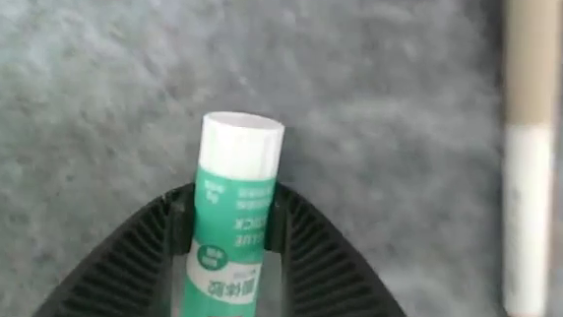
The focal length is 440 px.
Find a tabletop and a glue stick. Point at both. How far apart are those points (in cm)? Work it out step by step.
Tabletop: at (62, 38), depth ≈ 11.0 cm
Glue stick: at (233, 217), depth ≈ 11.1 cm
Difference across the image ≈ 6.1 cm
Depth difference = 11.1 - 11.0 = 0.1 cm
Distance = √(difference across the image² + depth difference²) = √(6.1² + 0.1²) = 6.1 cm
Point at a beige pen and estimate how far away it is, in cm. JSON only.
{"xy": [529, 88], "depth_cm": 10.8}
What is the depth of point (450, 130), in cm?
11.6
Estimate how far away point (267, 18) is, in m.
0.106
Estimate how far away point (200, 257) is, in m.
0.116
